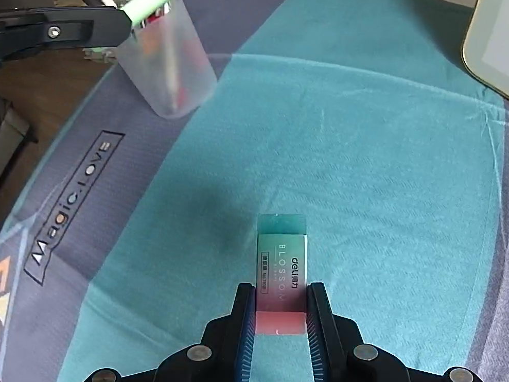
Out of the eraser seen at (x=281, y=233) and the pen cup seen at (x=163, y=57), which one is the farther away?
The farther one is the pen cup.
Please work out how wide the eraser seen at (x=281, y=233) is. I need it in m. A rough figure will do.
0.02 metres wide.
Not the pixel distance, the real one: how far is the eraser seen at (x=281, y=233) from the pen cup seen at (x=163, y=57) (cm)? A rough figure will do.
Straight line: 18 centimetres.
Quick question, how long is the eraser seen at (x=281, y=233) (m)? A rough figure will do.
About 0.05 metres, I think.
